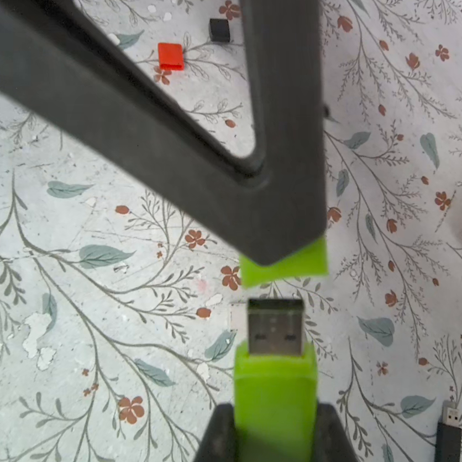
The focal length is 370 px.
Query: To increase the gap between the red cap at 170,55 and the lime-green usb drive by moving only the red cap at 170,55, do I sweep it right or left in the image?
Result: left
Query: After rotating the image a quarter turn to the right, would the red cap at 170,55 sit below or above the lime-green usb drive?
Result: above
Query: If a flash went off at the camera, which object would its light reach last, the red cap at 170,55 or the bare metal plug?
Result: the red cap
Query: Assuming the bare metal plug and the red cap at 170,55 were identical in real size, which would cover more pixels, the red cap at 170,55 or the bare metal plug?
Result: the bare metal plug
